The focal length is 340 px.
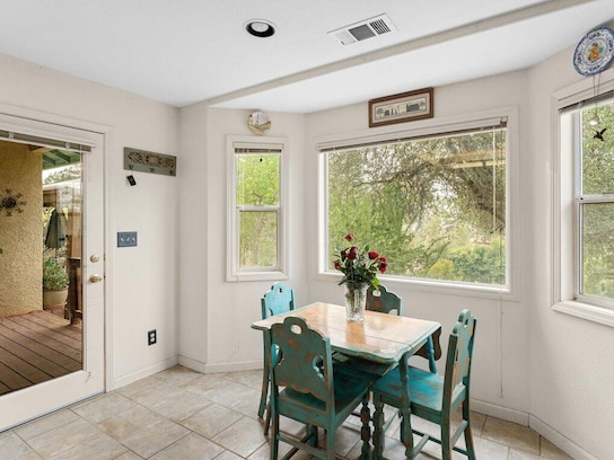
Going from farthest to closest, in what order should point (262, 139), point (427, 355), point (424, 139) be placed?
point (262, 139)
point (424, 139)
point (427, 355)

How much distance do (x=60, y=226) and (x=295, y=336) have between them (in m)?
2.21

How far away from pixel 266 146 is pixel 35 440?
284 cm

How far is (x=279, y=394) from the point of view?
6.16 ft

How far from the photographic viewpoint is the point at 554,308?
2142 millimetres

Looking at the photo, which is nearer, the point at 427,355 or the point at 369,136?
the point at 427,355

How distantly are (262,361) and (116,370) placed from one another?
127 cm

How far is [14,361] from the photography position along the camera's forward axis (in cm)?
251

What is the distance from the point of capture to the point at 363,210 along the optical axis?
3262mm

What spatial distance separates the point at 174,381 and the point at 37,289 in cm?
134

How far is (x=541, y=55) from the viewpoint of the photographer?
2.15m

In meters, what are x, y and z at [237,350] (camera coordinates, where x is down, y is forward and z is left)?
(1.17, 3.35, 0.67)

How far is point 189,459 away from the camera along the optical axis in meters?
2.11

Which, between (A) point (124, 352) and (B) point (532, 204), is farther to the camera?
(A) point (124, 352)

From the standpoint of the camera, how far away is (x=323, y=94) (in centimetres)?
291

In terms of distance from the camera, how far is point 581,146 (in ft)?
6.89

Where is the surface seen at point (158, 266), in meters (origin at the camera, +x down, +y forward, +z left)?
(0.36, 3.39, 1.44)

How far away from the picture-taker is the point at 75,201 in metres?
2.83

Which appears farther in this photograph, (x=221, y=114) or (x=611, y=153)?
(x=221, y=114)

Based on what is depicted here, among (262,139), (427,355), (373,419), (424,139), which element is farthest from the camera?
(262,139)

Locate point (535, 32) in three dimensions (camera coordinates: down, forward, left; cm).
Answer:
(-114, 188, -131)

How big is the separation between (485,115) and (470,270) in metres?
1.21

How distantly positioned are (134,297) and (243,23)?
2494mm
